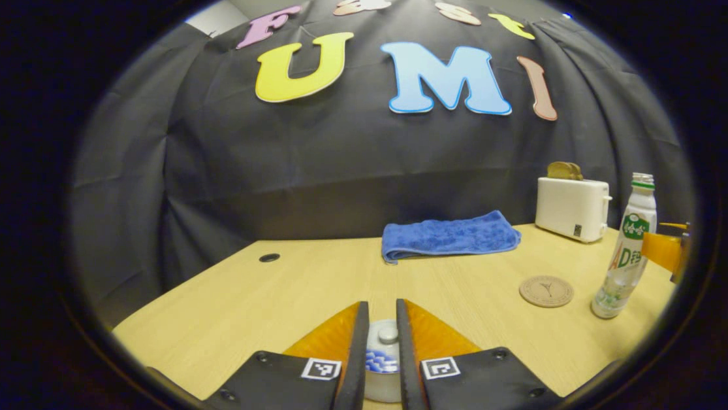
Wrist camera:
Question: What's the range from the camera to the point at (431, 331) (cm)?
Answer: 8.3 centimetres.

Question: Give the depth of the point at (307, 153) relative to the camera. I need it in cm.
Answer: 59.1 centimetres.

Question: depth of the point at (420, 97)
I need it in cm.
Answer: 53.7 centimetres.

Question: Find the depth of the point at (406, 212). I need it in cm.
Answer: 60.2 centimetres.

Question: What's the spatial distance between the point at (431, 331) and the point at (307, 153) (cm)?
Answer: 60.2 centimetres.

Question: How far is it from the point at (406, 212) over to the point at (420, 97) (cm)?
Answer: 40.8 centimetres.

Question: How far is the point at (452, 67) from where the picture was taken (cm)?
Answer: 50.5 centimetres.

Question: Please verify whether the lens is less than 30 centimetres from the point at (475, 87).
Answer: Nope.

